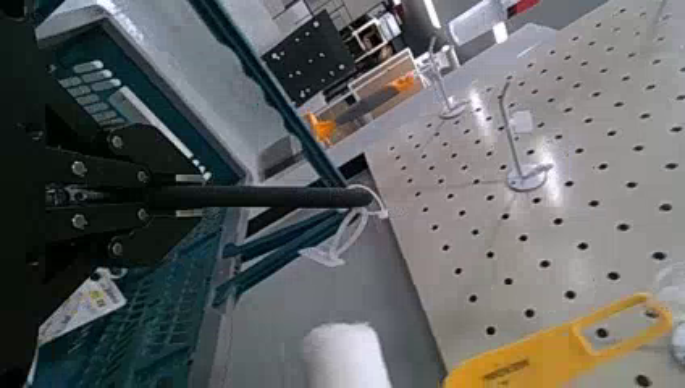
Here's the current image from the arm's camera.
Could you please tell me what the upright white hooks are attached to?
The upright white hooks are attached to a pale board full of holes.
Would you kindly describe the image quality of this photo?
The photo is somewhat soft and grainy, with bright glare on the pale surface.
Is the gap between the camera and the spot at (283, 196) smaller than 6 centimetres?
No.
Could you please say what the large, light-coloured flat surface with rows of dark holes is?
It is a pegboard.
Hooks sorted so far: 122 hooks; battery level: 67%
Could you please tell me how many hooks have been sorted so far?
122 hooks
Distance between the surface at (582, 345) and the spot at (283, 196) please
approx 13.6 centimetres
